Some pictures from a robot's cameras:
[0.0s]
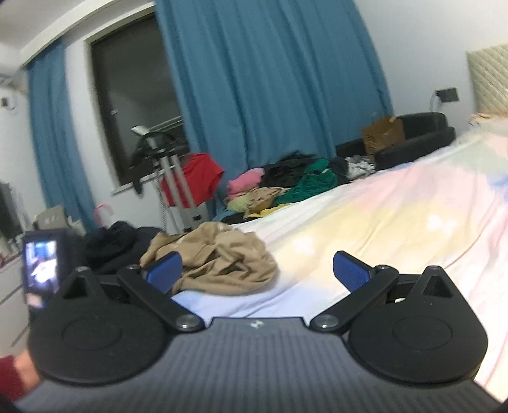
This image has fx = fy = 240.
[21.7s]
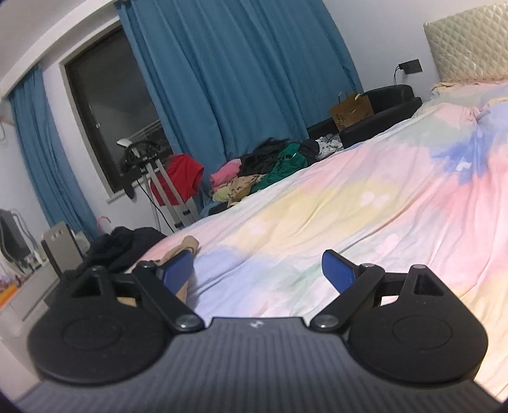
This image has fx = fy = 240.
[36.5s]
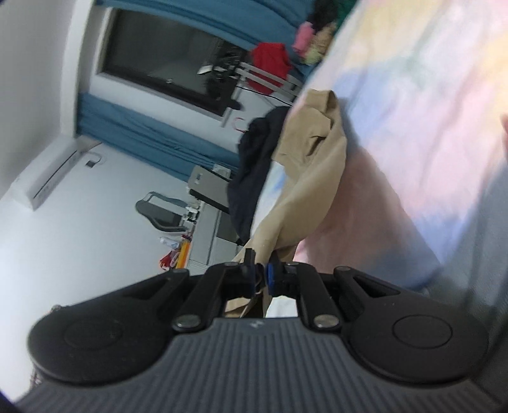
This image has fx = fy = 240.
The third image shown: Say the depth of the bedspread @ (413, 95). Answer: Approx. 0.32 m
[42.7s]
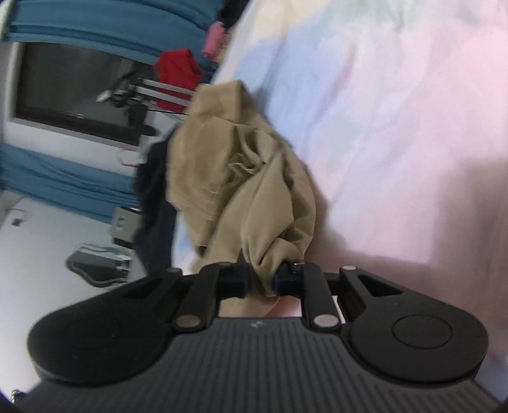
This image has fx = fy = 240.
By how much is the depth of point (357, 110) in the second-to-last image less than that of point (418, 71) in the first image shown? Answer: 0.75 m
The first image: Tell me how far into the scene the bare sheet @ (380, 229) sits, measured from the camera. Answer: Approx. 0.43 m
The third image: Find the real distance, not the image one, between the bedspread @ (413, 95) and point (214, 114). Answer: Approx. 2.03 m
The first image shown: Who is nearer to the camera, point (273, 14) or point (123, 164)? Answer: Point (273, 14)
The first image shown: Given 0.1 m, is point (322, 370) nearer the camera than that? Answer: Yes
